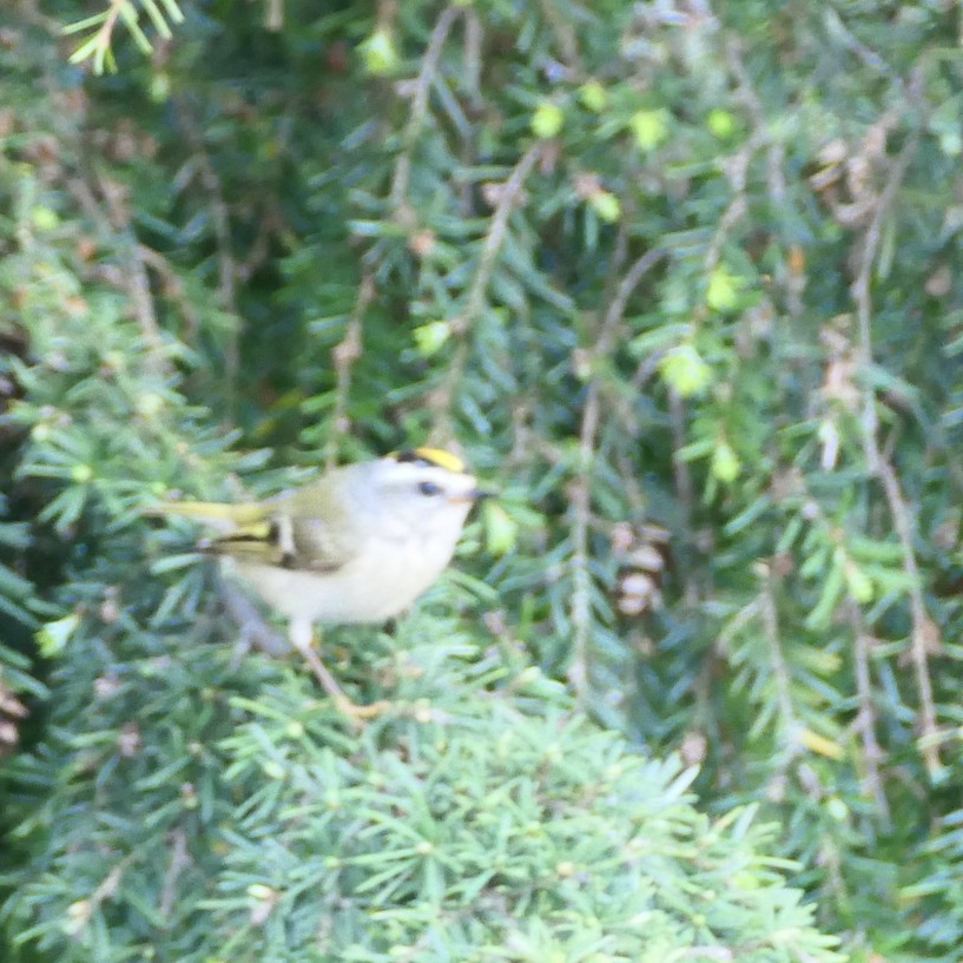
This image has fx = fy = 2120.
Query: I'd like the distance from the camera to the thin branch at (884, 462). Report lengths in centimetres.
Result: That's 54.0 cm.
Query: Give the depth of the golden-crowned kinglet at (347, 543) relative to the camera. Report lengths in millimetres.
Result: The golden-crowned kinglet at (347, 543) sits about 611 mm away.
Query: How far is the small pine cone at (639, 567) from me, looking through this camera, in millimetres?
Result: 554 mm, roughly.
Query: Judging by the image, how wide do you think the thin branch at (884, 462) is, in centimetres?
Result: The thin branch at (884, 462): about 0.4 cm.
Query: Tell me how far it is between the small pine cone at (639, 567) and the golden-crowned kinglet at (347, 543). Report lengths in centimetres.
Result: Straight line: 9.4 cm.
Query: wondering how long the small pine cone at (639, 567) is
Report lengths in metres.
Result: Approximately 0.024 m.
